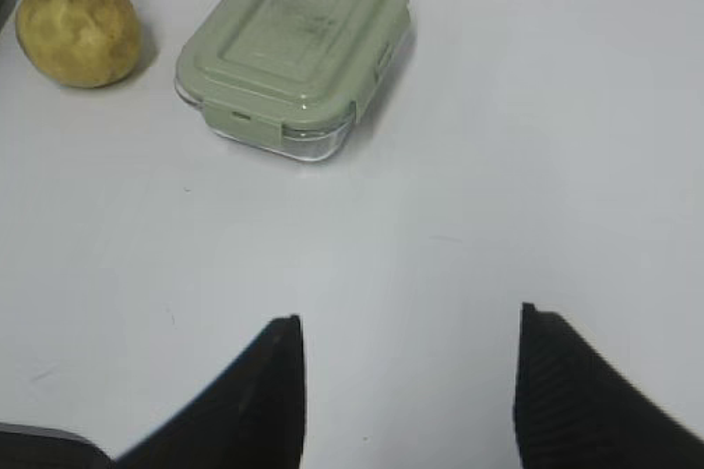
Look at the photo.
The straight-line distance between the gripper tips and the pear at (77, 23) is 0.361 m.
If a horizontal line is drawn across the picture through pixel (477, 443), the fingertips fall above it.
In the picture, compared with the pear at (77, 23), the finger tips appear lower.
